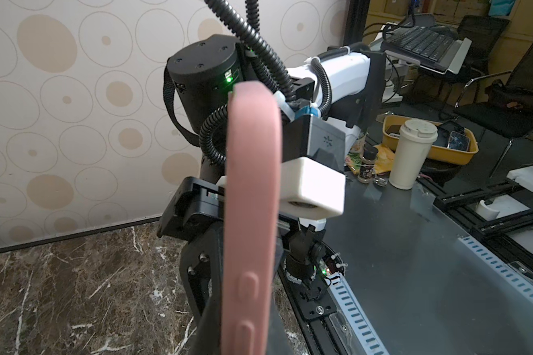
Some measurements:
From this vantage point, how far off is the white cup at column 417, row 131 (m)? 0.738 meters
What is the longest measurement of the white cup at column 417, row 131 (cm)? 19.9 centimeters
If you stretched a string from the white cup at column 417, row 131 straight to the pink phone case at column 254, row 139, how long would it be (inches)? 33.1 inches
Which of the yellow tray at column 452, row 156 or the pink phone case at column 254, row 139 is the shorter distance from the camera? the pink phone case
